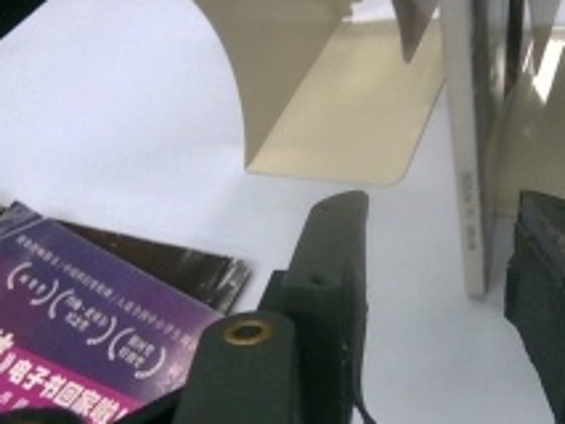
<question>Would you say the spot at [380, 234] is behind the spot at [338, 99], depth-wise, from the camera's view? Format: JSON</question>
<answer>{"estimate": false}</answer>
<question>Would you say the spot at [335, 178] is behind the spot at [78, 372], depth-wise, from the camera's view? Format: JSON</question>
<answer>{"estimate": true}</answer>
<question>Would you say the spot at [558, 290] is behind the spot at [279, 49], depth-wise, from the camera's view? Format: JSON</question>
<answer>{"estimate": false}</answer>
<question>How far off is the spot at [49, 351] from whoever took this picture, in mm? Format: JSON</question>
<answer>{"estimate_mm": 249}</answer>
